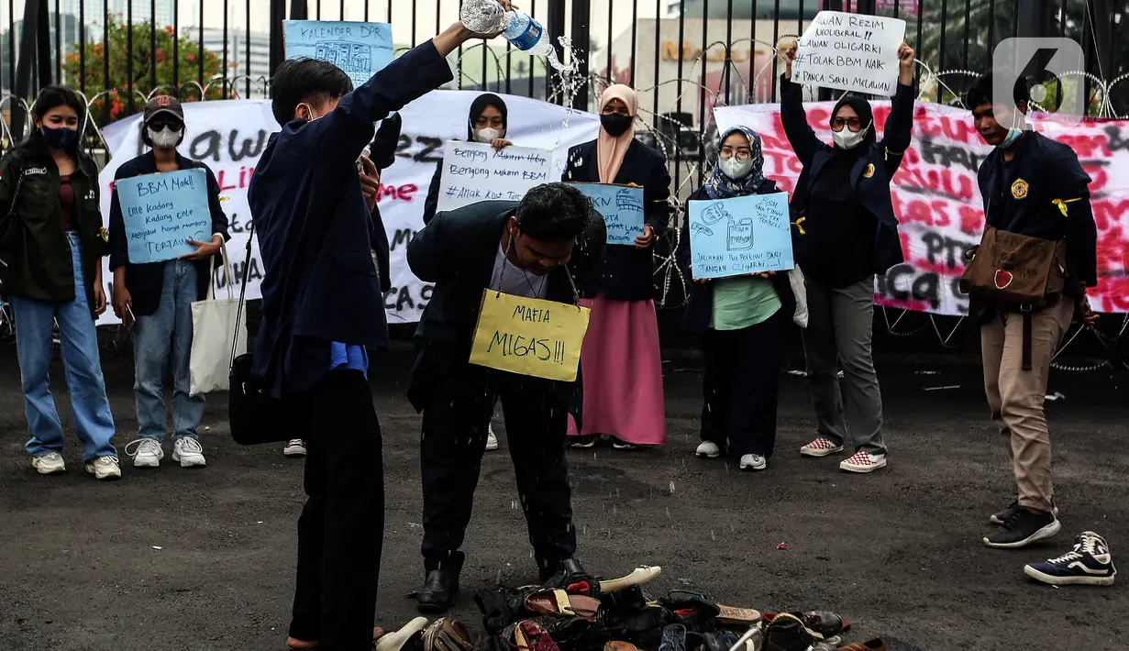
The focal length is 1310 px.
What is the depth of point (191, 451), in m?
6.543
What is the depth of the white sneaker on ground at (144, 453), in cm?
649.6
